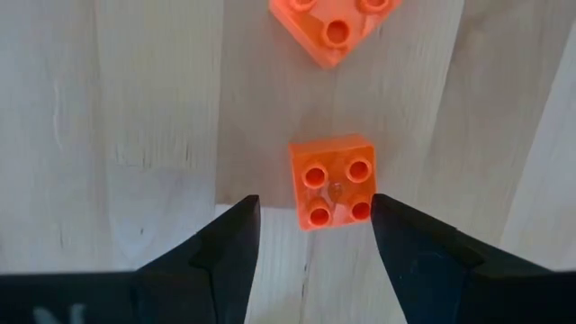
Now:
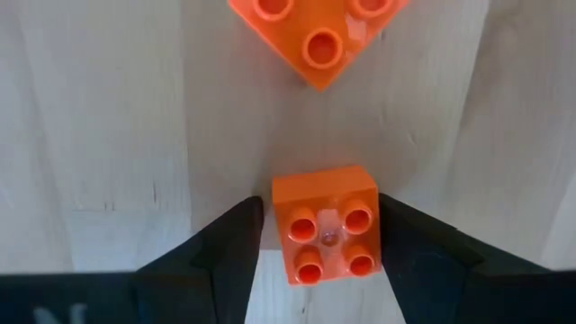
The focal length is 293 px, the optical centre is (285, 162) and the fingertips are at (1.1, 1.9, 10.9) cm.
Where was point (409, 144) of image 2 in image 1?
[400, 120]
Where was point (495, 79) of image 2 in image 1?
[467, 70]
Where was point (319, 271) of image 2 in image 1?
[327, 215]
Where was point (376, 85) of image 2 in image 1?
[375, 69]
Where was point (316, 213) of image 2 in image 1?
[326, 166]
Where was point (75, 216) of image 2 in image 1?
[116, 170]
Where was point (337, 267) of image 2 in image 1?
[341, 213]
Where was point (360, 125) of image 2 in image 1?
[361, 101]
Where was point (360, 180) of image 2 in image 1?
[361, 140]
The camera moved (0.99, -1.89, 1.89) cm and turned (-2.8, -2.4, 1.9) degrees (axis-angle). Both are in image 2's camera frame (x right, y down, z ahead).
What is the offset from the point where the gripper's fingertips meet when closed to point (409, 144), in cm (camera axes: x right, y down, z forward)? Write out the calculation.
Same point in image 1: (400, 120)
Lens distortion: small
Corrected for the turn = (400, 120) rotated by (2.8, 2.4, -1.9) degrees = (414, 100)
Shift in y = 100 − 144 = -44 px
Pixels from centre = 100 − 162 = -62 px
Depth = (focal length × move down − pixels from centre × move ahead) ÷ shift = (293 × (-1.89) − (-62) × 1.89) ÷ (-44) = (-553.77 − (-117.18)) ÷ (-44) = -436.59 ÷ (-44) = 9.9 cm
Right of the camera = (x − centre x) × depth ÷ focal length = (409 − 285) × 9.9 ÷ 293 = 4.2 cm
Down from the camera = (y − centre y) × depth ÷ focal length = (144 − 162) × 9.9 ÷ 293 = -0.6 cm
Offset = (right, down, depth) − fingertips = (4.2, -0.6, 9.9) − (1.1, 1.9, 10.9) = (3.1, -2.5, -1.0) cm
Would the fingertips close on that exact spot? no
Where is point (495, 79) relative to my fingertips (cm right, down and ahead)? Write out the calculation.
Same point in image 1: (467, 70)
Lens distortion: small
Corrected for the turn = (467, 70) rotated by (2.8, 2.4, -1.9) degrees = (484, 45)
Shift in y = 45 − 79 = -34 px
Pixels from centre = 45 − 162 = -117 px
Depth = (focal length × move down − pixels from centre × move ahead) ÷ shift = (293 × (-1.89) − (-117) × 1.89) ÷ (-34) = (-553.77 − (-221.13)) ÷ (-34) = -332.64 ÷ (-34) = 9.8 cm
Right of the camera = (x − centre x) × depth ÷ focal length = (495 − 285) × 9.8 ÷ 293 = 7.0 cm
Down from the camera = (y − centre y) × depth ÷ focal length = (79 − 162) × 9.8 ÷ 293 = -2.8 cm
Offset = (right, down, depth) − fingertips = (7.0, -2.8, 9.8) − (1.1, 1.9, 10.9) = (5.9, -4.7, -1.1) cm
Would the fingertips close on that exact spot? no
